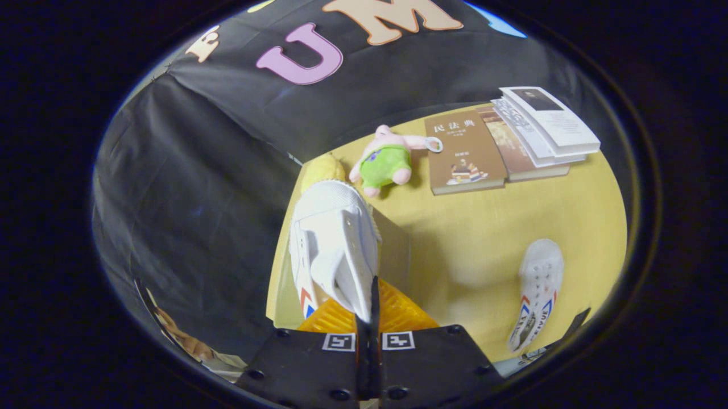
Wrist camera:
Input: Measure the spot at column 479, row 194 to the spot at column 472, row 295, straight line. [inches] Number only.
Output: 9.4
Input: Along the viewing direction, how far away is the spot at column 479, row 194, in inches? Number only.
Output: 13.8
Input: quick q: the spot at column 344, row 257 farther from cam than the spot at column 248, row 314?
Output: no
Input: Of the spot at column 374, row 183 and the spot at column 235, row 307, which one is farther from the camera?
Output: spot at column 235, row 307
